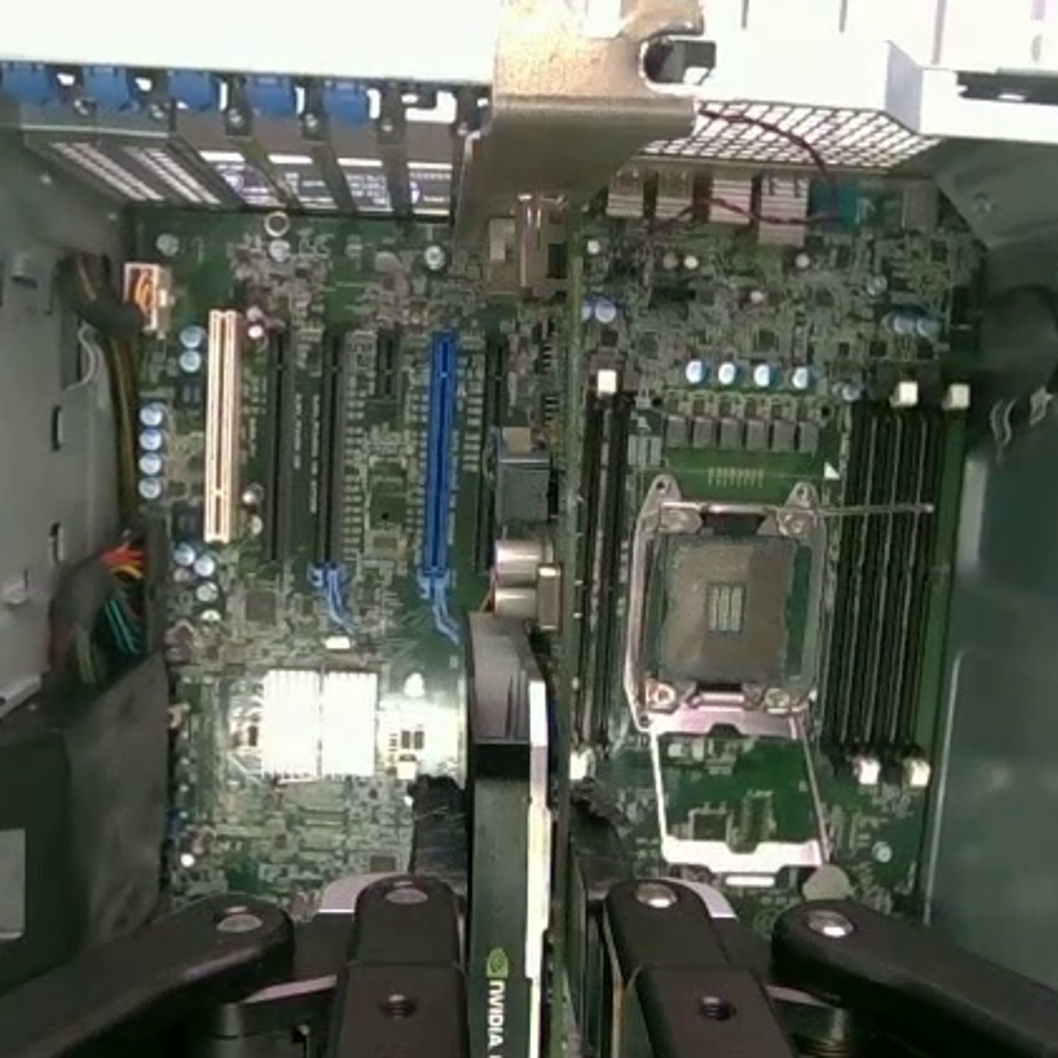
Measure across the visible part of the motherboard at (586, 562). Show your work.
Physical span ≈ 30.9 cm
Opposite edges: (163, 579), (952, 548)
Span in the image = √((952 - 163)² + (579 - 548)²) = 790 px
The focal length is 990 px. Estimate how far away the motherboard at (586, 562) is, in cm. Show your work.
Distance from the camera = focal length × physical span / span in the image = 990 × 30.9 / 790 = 38.7 cm
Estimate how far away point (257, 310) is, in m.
0.368
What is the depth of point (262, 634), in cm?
38.7
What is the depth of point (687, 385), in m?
0.381
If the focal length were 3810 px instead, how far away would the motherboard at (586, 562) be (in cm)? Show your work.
Distance from the camera = focal length × physical span / span in the image = 3810 × 30.9 / 790 = 149.0 cm
